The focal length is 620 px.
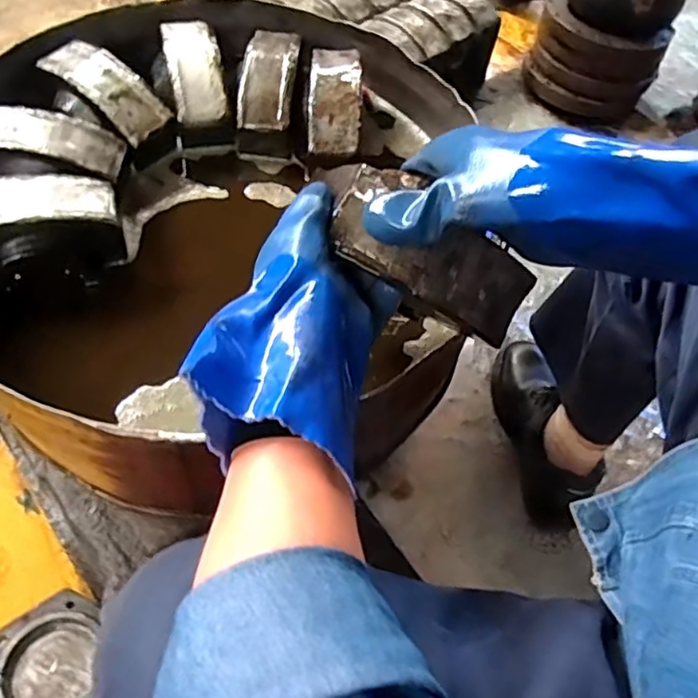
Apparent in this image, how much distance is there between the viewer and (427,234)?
0.382 m

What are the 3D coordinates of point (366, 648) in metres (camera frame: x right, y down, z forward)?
(0.007, 0.116, 0.243)

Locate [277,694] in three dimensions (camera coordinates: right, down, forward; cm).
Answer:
(-2.6, 12.4, 22.4)

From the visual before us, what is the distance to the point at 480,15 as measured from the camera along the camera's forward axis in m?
1.204

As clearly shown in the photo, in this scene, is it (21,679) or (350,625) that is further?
(21,679)

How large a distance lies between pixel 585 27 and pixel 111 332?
42.55 inches

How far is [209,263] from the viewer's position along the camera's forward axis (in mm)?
669

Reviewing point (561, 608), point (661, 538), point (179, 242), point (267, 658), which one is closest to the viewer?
point (267, 658)

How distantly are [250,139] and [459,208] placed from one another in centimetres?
43.9

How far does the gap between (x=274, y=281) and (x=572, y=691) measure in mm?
279

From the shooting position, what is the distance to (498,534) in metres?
0.864

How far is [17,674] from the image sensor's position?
28.42 inches

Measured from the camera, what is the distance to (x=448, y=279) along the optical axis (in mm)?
415

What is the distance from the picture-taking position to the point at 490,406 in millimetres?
944

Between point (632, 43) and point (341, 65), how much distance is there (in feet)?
2.509

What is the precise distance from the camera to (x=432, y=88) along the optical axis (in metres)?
0.725

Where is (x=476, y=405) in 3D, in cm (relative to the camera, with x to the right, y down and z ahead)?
(19.4, 8.6, 94.1)

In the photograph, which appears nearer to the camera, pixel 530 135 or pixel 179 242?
pixel 530 135

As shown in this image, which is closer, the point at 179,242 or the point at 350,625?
the point at 350,625

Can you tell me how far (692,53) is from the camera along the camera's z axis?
4.962 feet

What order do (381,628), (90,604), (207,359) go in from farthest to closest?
(90,604), (207,359), (381,628)

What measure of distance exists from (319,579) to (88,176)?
1.664 ft

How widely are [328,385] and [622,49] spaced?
117.9 centimetres
